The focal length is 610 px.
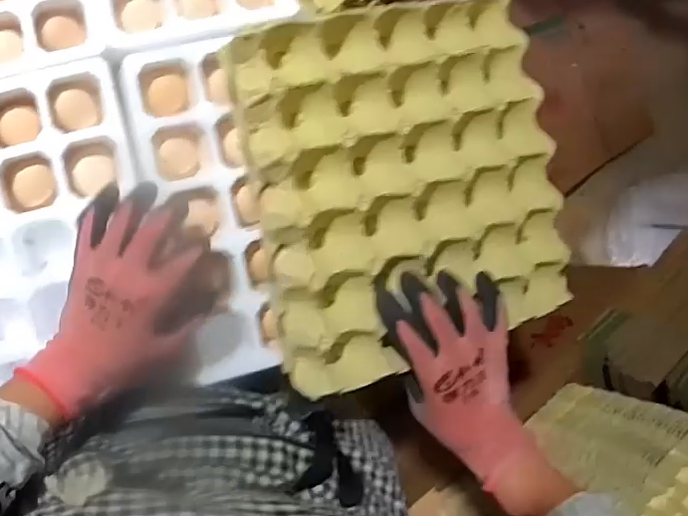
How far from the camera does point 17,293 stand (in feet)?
1.465

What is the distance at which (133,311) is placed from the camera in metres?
0.415

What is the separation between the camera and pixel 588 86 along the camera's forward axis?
71.74 inches

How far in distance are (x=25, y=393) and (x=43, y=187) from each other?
0.605 ft

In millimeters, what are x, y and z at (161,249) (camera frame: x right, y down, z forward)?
(-134, -5, 435)

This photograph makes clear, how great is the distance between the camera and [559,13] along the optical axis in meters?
1.828

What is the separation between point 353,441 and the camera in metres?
0.574

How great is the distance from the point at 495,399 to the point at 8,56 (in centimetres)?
50.0

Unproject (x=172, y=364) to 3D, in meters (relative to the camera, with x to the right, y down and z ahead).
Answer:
(-0.133, 0.087, 0.472)

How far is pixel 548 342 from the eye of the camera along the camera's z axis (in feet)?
3.441

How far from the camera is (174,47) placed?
0.479m

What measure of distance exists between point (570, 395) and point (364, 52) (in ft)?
2.185

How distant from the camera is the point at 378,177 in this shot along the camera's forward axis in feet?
1.681

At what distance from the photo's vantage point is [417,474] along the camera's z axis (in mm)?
890

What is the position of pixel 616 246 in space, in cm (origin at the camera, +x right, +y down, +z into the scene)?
(86.4, -0.2, 178.3)
